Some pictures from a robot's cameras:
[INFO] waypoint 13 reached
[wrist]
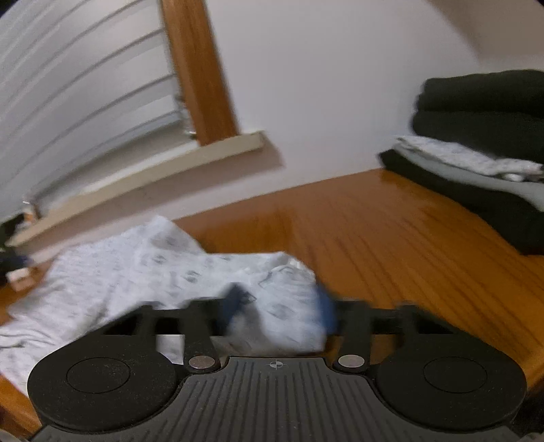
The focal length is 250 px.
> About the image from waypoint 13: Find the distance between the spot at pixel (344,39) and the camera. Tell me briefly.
Close to 347 mm.
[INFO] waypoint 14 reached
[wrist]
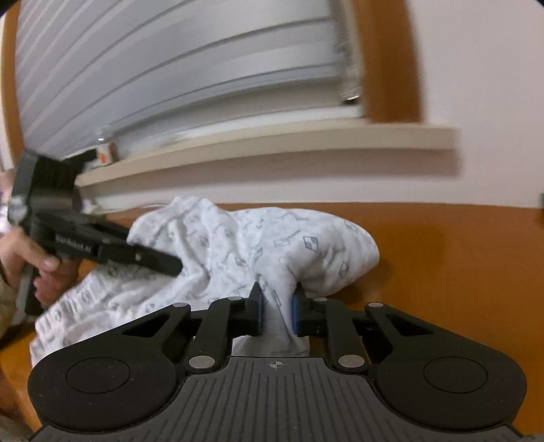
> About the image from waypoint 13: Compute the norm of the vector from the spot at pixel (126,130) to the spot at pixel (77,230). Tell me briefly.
252 mm
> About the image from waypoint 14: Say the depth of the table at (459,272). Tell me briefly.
It's roughly 196 mm from the lens.
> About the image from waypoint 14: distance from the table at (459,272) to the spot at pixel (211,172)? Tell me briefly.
Estimated: 391 mm.
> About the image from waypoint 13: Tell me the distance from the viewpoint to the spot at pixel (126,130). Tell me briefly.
442 mm.
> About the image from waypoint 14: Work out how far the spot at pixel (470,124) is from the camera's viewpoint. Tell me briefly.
Roughly 249 mm.
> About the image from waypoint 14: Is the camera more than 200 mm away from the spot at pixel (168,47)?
yes
